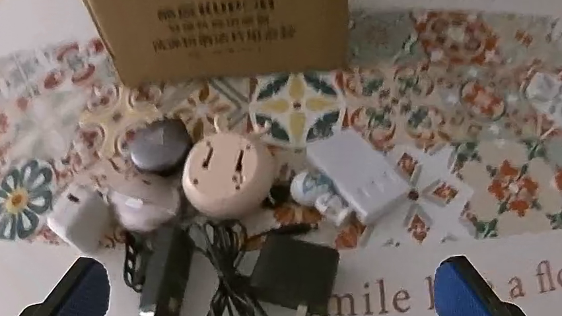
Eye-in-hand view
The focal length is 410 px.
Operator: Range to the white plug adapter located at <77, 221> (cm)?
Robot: 27.4
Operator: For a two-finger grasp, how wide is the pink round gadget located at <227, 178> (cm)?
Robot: 6.8
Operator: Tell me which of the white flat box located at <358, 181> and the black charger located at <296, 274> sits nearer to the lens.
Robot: black charger
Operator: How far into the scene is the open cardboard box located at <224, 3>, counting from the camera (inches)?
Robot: 12.7
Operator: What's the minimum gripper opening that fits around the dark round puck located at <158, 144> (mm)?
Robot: 54
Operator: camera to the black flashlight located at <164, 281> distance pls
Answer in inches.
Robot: 10.1
